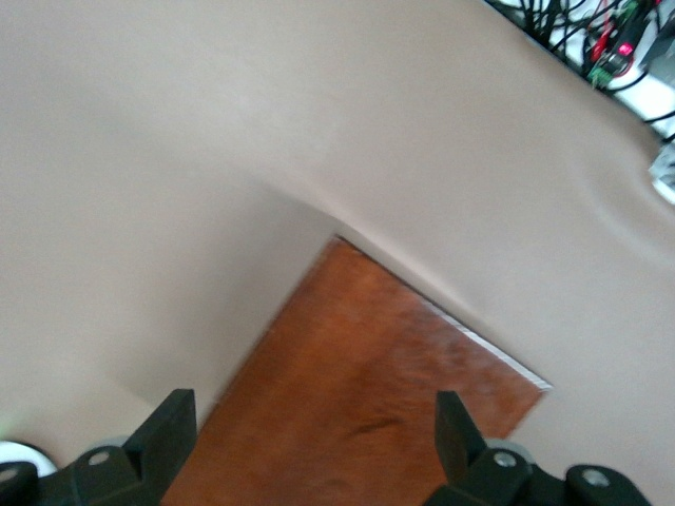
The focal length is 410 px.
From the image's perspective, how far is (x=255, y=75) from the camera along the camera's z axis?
1.859ft

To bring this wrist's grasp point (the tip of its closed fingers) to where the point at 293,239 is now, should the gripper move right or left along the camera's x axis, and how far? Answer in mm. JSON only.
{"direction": "left", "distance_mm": 58}

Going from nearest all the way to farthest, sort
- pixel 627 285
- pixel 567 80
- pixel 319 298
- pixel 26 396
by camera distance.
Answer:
pixel 319 298
pixel 567 80
pixel 627 285
pixel 26 396

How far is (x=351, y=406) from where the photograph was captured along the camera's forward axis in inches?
15.92

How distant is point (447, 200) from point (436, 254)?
0.079 m

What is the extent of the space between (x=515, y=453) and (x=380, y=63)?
21.93 inches

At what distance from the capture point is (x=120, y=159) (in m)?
0.586

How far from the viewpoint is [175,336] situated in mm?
619

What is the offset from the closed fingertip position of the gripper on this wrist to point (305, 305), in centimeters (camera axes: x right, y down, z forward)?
(-2.4, -1.7, 22.9)

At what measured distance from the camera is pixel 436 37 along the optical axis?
0.556m

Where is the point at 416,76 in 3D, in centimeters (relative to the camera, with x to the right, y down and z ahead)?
(10.4, -25.1, 56.3)

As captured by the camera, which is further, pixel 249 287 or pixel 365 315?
pixel 249 287

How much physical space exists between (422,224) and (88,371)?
559mm

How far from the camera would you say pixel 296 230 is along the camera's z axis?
0.594 meters

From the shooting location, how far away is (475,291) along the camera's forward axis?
1.970 ft

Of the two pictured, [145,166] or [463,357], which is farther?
[145,166]

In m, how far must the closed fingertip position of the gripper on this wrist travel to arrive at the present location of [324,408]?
0.257

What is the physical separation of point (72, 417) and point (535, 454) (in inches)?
28.81

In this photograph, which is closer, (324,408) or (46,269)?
(324,408)

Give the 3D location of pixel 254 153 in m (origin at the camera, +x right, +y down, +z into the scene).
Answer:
(-0.122, -0.148, 0.581)

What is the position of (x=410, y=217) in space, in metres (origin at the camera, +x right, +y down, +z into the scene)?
(0.100, -0.057, 0.588)

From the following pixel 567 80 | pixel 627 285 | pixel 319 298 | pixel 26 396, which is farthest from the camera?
pixel 26 396

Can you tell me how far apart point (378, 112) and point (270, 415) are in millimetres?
415

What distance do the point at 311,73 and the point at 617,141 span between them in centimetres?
43.9

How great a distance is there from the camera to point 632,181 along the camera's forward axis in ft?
1.889

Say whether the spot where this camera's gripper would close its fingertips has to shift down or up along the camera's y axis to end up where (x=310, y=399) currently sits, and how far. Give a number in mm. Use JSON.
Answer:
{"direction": "down", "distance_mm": 78}

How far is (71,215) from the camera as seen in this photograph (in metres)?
0.598
